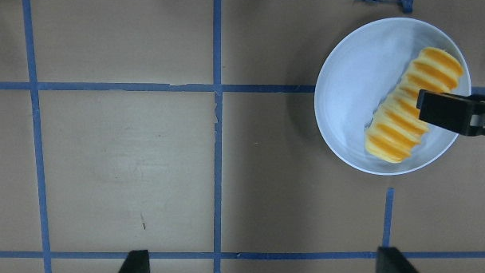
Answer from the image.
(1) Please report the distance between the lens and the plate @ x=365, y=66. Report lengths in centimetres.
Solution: 48.3 cm
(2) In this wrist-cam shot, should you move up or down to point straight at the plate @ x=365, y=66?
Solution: up
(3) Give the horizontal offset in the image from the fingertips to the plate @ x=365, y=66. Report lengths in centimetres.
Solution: right by 16.0 cm
